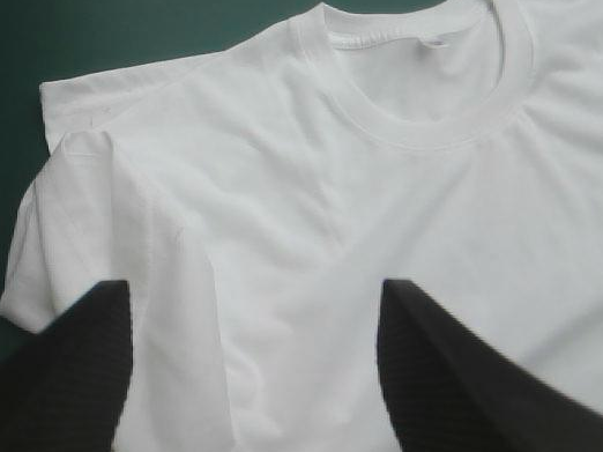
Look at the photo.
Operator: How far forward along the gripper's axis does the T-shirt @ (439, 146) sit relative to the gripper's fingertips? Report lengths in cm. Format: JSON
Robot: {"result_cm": 26.5}
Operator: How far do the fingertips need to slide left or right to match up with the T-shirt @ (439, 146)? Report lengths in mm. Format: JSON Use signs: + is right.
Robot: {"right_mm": 126}
